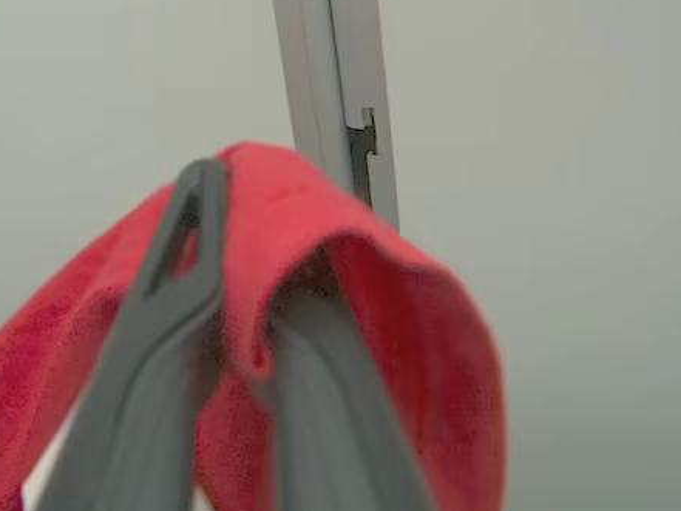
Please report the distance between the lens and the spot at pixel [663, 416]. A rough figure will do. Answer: 24 inches.
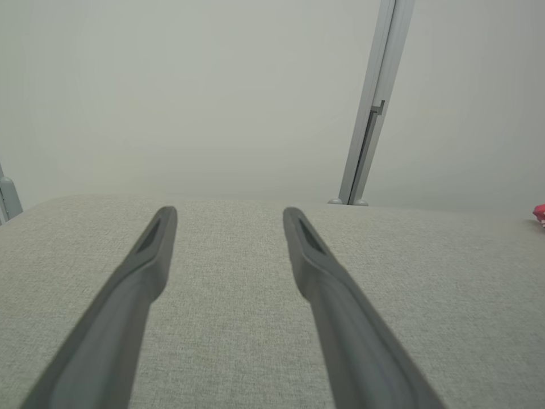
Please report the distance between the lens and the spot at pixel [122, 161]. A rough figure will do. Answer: 29 inches.
